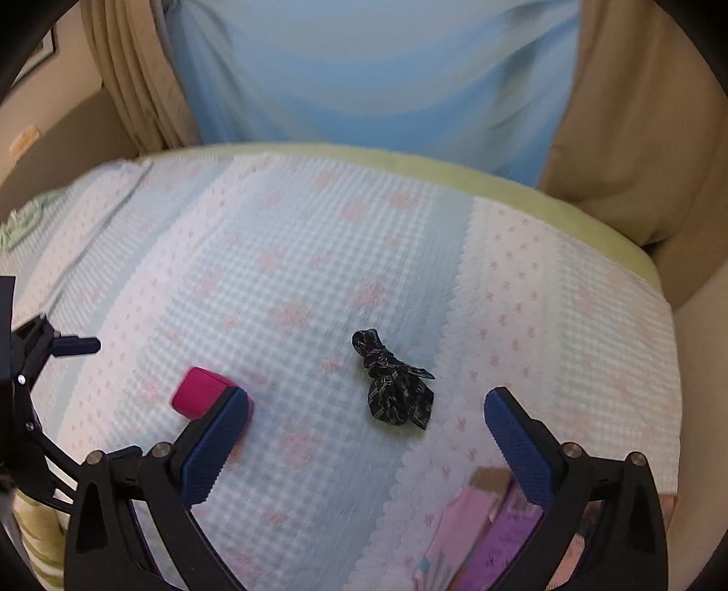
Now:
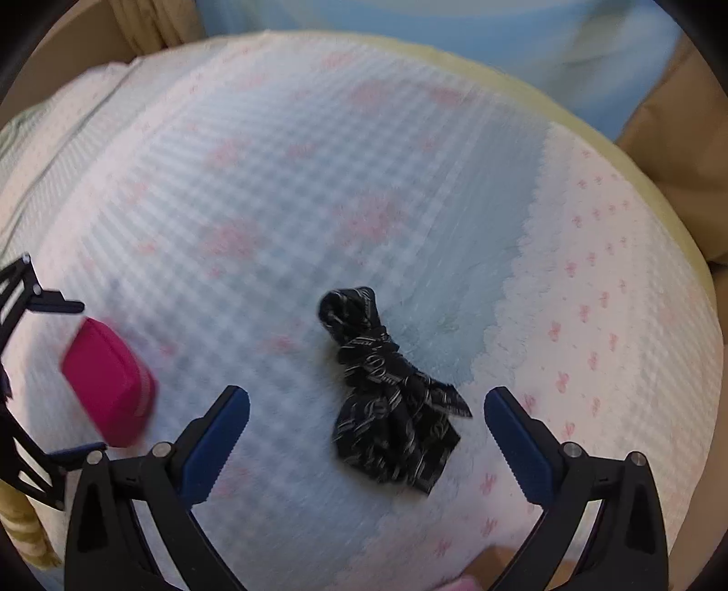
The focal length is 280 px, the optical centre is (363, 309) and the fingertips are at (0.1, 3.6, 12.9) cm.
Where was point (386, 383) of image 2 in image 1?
[389, 368]
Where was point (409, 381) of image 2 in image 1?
[400, 366]
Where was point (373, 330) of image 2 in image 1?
[379, 346]
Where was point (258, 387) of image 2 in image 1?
[322, 390]
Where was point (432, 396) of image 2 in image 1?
[413, 372]
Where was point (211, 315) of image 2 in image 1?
[288, 357]
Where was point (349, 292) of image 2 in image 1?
[365, 331]
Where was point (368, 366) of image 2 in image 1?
[379, 361]
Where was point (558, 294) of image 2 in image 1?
[482, 313]
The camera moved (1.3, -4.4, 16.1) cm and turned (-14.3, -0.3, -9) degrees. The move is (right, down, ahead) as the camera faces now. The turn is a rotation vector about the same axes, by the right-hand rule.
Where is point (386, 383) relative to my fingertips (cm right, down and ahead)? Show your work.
Same point in image 1: (389, 368)
Lens distortion: small
Without the rotation = (389, 368) rotated by (14.3, 0.3, 9) degrees = (386, 301)
Shift in y = 301 - 383 = -82 px
Pixels from centre = 301 - 309 = -8 px
Depth = (focal length * move down - pixels from centre * move ahead) / shift = (280 * (-4.4) - (-8) * 16.1) / (-82) = (-1232 - (-128.8)) / (-82) = -1103.2 / (-82) = 13.5 cm
Right of the camera ≈ 1.1 cm
Down from the camera ≈ 3.7 cm
From the fingertips = (right, down, depth) - fingertips = (1.1, 3.7, 13.5) - (0.1, 3.6, 12.9) = (1.0, 0.1, 0.6) cm
If I closed now, would that point be between the fingertips? yes
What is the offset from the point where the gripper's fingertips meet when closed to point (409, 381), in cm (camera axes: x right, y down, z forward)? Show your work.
Same point in image 1: (400, 366)
Lens distortion: small
Without the rotation = (400, 366) rotated by (14.3, 0.3, 9) degrees = (397, 301)
Shift in y = 301 - 381 = -80 px
Pixels from centre = 301 - 309 = -8 px
Depth = (focal length * move down - pixels from centre * move ahead) / shift = (280 * (-4.4) - (-8) * 16.1) / (-80) = (-1232 - (-128.8)) / (-80) = -1103.2 / (-80) = 13.8 cm
Right of the camera = (x - centre x) * depth / focal length = (409 - 363) * 13.8 / 280 = 2.3 cm
Down from the camera = (y - centre y) * depth / focal length = (381 - 309) * 13.8 / 280 = 3.5 cm
From the fingertips = (right, down, depth) - fingertips = (2.3, 3.5, 13.8) - (0.1, 3.6, 12.9) = (2.2, -0.1, 0.9) cm
If I closed now, would that point be between the fingertips? maybe
